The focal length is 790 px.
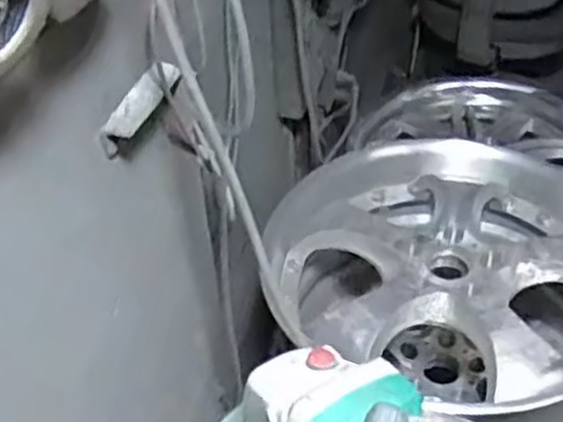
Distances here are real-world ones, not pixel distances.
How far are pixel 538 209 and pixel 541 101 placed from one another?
442 millimetres

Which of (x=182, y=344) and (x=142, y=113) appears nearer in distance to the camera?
(x=142, y=113)

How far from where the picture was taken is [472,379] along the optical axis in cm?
112.5

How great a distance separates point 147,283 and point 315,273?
0.407 meters

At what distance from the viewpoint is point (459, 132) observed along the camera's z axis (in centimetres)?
154.1

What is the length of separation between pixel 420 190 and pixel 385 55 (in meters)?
0.990

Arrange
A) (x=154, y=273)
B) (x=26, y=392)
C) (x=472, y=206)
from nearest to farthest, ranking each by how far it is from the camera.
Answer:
(x=26, y=392) → (x=154, y=273) → (x=472, y=206)

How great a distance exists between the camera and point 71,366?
780mm

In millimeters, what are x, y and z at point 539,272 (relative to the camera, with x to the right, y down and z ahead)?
(331, 79, 1000)

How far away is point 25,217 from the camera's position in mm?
657

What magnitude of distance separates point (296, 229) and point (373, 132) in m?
0.473

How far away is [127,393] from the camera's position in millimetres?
880

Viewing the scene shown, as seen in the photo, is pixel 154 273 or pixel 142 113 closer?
pixel 142 113

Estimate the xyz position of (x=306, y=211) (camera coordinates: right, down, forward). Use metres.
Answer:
(0.036, 0.000, 1.103)

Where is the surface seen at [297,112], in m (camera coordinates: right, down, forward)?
(0.029, -0.171, 1.363)

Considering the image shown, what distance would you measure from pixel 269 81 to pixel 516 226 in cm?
46.6

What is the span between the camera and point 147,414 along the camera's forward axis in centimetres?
92.8

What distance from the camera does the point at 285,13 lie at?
1222mm

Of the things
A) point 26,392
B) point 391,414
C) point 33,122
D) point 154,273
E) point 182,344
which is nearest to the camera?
point 391,414

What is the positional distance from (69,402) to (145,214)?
20.5 centimetres

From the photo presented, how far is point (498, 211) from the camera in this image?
3.847ft

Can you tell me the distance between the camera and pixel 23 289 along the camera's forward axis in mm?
684

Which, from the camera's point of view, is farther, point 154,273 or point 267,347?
point 267,347
